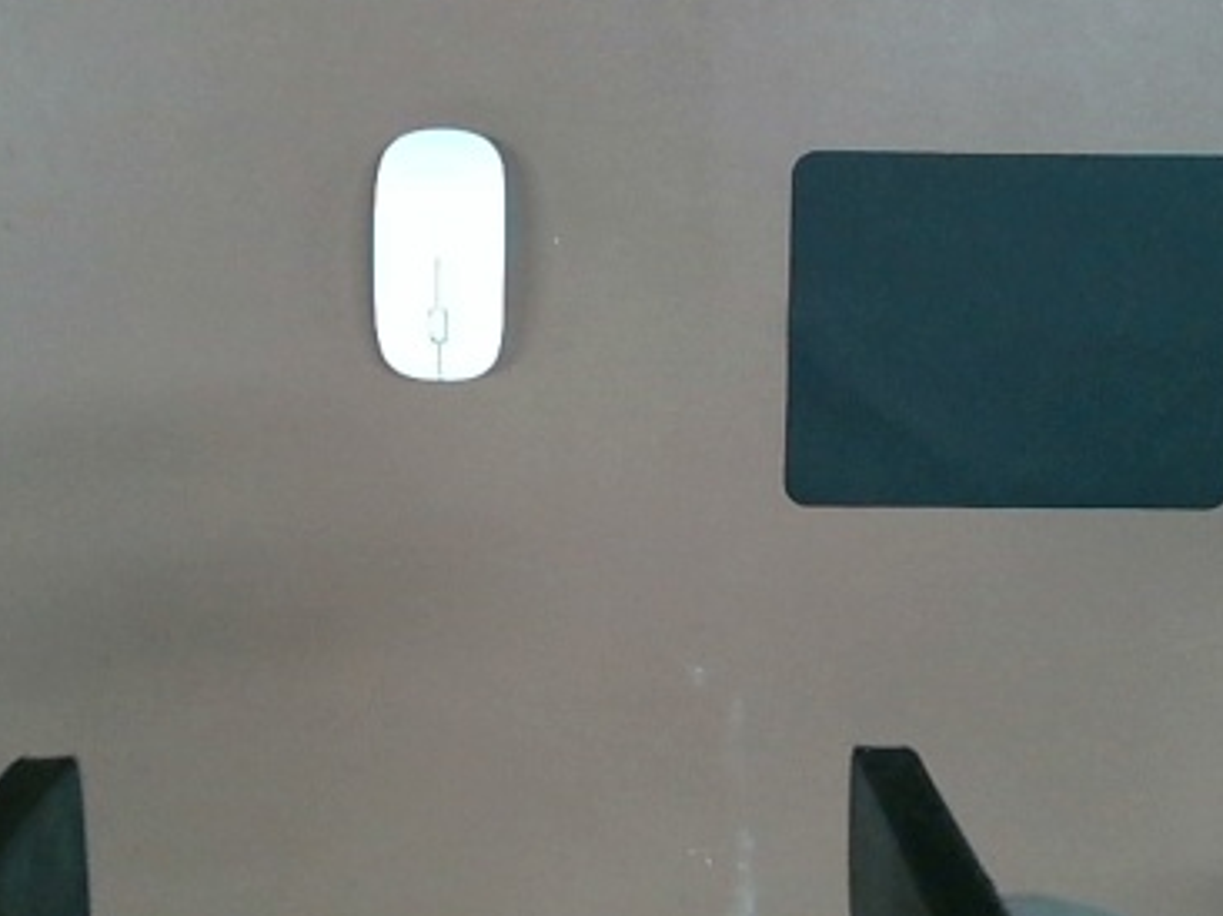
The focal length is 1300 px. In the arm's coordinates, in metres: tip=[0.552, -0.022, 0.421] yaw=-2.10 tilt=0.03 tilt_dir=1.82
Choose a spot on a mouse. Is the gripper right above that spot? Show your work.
Mouse: pixel (436, 178)
Spot straight below the gripper: (553, 319)
Gap right in the image ≈ -0.052 m
Gap up in the image ≈ 0.065 m
Image right, in the arm's axes = (cos(yaw), sin(yaw)) = (cos(-2.10), sin(-2.10)) = (-0.505, -0.863)
Image up, in the arm's axes = (-sin(yaw), cos(yaw)) = (0.863, -0.505)
Move = gap right × image right + gap up × image up = -0.052 × (-0.505, -0.863) + 0.065 × (0.863, -0.505) = (0.082, 0.012) m
Goal = tip + move = (0.552, -0.022) + (0.082, 0.012) = (0.634, -0.010) m
Distance to move = √(0.082² + 0.012²) = 0.083 m
Lined up (within 0.02 m)? 0.083 ≥ 0.02, so no
